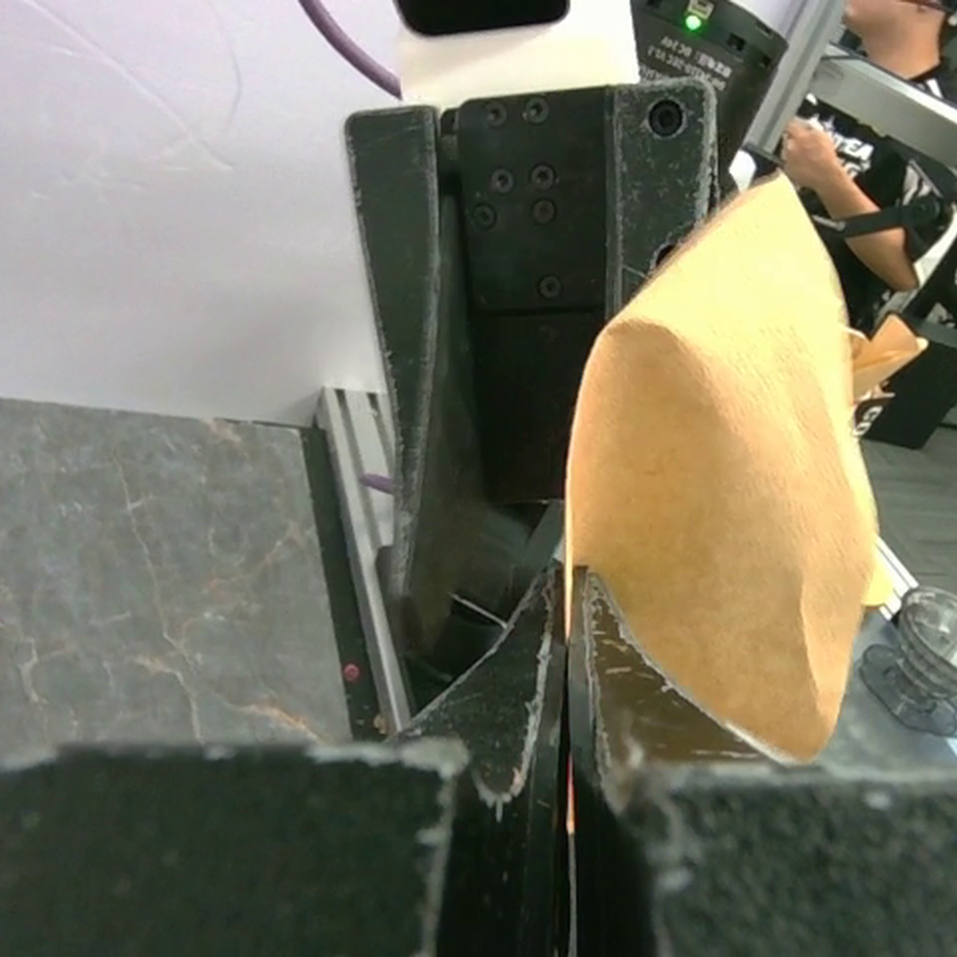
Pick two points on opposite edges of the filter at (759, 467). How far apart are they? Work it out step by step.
Real size ~ 5.0 cm
Edge pixels: (568, 479), (863, 462)
Apparent size = sqrt((863 - 568)**2 + (479 - 462)**2) = 295 px
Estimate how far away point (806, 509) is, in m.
0.13
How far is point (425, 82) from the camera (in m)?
0.21
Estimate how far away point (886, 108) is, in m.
0.94
